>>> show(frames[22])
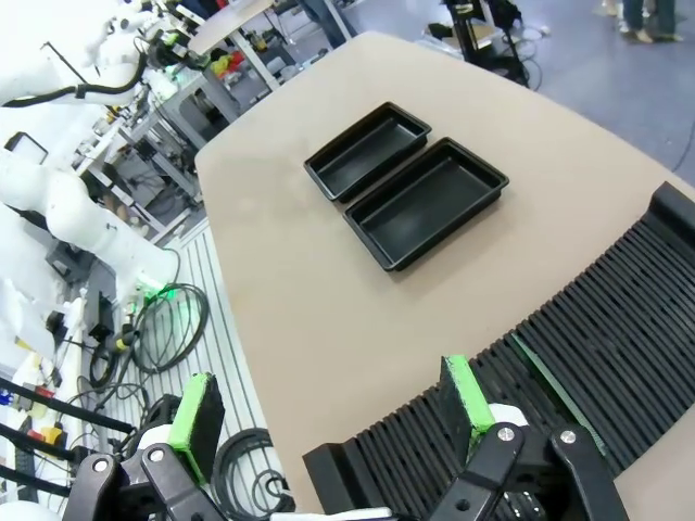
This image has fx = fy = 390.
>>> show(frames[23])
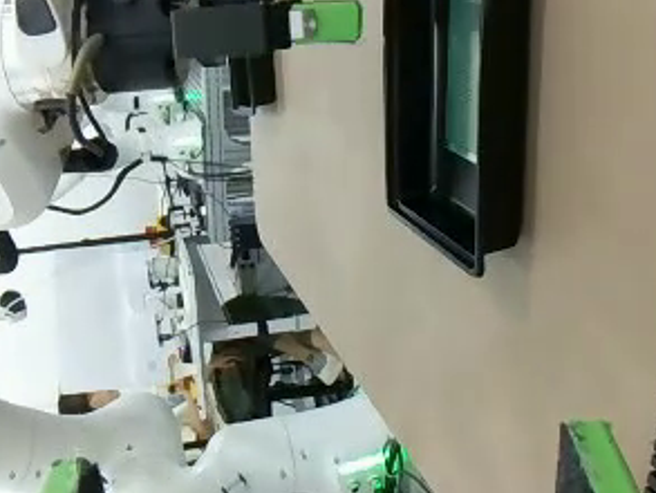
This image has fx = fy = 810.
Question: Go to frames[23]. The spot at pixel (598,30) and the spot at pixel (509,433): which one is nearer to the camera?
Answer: the spot at pixel (598,30)

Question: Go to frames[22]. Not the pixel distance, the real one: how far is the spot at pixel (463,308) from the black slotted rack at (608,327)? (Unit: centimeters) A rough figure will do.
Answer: roughly 16 cm

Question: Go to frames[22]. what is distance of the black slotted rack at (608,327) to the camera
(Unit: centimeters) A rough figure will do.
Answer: roughly 32 cm

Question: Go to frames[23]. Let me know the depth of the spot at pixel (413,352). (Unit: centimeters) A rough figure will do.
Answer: roughly 61 cm

